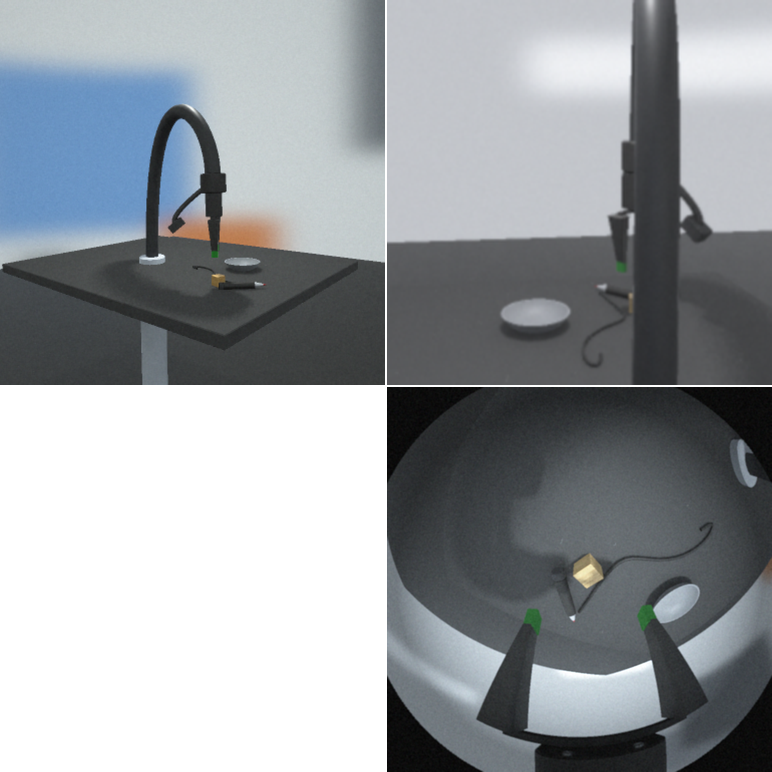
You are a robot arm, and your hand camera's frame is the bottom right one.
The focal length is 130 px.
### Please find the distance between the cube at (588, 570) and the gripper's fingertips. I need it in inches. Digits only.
2.3

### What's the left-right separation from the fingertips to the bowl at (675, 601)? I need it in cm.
19.6 to the right

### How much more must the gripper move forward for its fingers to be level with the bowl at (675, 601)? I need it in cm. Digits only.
7.8

